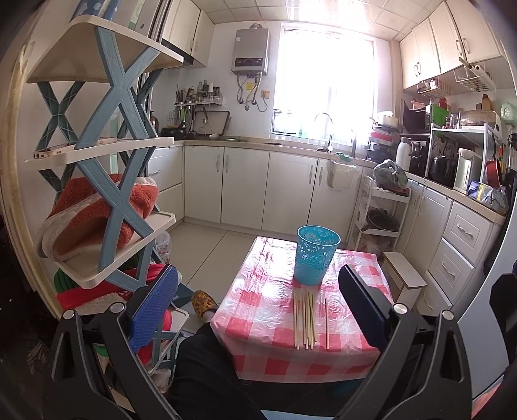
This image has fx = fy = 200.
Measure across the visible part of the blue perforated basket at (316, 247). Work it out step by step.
True span ≈ 11.1 cm
Opposite edges: (295, 254), (332, 257)
Span in pixels = √((332 - 295)² + (257 - 254)²) = 37 px
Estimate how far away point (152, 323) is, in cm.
7.6
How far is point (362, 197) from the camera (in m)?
1.38
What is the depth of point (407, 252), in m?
1.12
